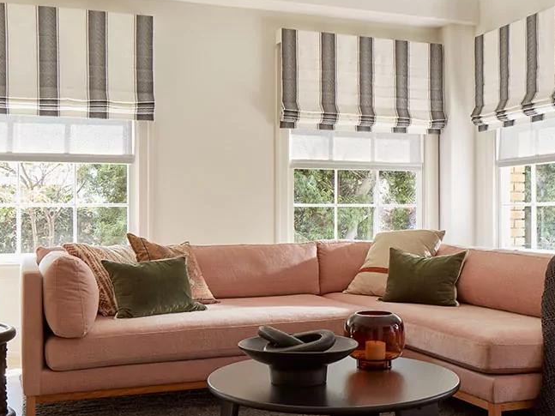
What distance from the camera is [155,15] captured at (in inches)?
213

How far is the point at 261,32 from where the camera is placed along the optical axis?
5.67 m

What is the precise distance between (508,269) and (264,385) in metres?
2.03

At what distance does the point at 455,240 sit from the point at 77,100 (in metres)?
3.13

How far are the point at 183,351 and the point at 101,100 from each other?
2224mm

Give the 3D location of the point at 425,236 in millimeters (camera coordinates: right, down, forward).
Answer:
(994, 191, 4903)

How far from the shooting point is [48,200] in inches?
207

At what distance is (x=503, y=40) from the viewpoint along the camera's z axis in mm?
5524

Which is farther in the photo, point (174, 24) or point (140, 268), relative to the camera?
point (174, 24)

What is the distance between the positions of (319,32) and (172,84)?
1.23 meters

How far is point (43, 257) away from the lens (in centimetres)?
415

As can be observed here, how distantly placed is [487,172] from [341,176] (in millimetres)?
1181

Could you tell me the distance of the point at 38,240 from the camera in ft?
17.2

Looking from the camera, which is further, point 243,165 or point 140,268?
point 243,165

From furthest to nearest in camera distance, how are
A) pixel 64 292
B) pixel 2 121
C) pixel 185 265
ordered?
1. pixel 2 121
2. pixel 185 265
3. pixel 64 292

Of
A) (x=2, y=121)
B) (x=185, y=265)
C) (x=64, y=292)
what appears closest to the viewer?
(x=64, y=292)

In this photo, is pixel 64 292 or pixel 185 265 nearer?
pixel 64 292

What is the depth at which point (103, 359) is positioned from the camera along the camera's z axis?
3519mm

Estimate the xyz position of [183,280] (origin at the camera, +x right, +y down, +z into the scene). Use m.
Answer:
(-0.52, 0.40, 4.10)

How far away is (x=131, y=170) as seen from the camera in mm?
5372

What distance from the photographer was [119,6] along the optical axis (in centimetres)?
535

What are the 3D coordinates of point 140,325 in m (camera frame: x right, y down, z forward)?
(-0.67, 0.58, 3.63)

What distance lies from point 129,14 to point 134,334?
2659 millimetres
